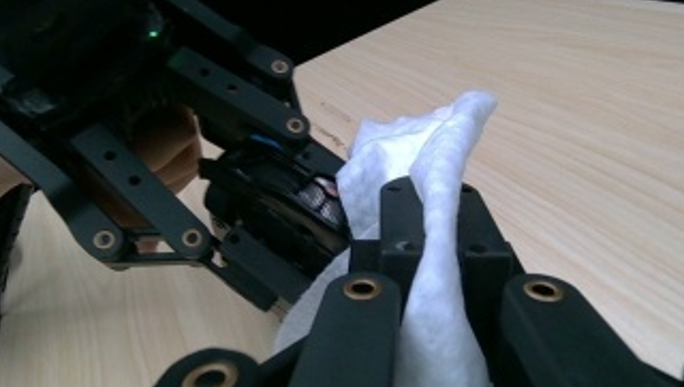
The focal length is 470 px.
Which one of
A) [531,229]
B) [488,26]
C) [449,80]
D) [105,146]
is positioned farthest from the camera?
[488,26]

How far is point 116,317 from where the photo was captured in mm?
291

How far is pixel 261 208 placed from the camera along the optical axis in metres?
0.149

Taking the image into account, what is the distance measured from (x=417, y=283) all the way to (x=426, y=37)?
469 millimetres

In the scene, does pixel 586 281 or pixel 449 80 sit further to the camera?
pixel 449 80

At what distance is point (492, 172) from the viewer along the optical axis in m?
0.293

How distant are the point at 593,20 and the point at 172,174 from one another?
1.369 feet

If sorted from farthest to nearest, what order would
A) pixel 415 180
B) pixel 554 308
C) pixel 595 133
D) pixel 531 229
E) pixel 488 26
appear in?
pixel 488 26, pixel 595 133, pixel 531 229, pixel 415 180, pixel 554 308

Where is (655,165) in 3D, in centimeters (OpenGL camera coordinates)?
(18.3, 1.6, -25.6)

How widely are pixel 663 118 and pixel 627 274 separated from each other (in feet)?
0.452

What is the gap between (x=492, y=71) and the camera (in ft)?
1.305

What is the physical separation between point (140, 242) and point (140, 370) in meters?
0.152

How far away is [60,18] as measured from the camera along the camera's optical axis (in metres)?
0.124

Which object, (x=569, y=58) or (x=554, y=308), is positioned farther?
(x=569, y=58)

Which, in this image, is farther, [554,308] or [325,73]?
[325,73]

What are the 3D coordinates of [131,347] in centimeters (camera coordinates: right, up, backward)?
(-11.7, -8.6, -26.9)

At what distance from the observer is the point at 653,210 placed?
0.761 feet

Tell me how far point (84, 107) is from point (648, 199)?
0.261 m

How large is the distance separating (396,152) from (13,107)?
10.3cm

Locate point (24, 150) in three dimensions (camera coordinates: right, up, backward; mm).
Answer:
(-83, 11, -127)

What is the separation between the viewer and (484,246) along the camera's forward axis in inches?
3.12

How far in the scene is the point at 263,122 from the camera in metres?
0.147

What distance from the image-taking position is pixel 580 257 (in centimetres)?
22.4
